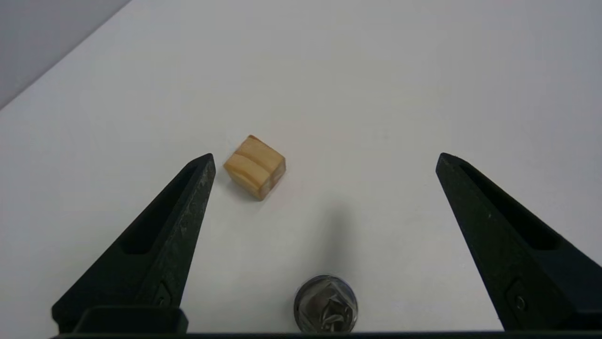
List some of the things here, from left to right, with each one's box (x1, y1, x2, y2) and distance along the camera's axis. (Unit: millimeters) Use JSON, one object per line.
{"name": "wooden block", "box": [224, 135, 285, 201], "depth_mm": 170}
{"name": "metallic cylinder", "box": [294, 275, 357, 333], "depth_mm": 145}

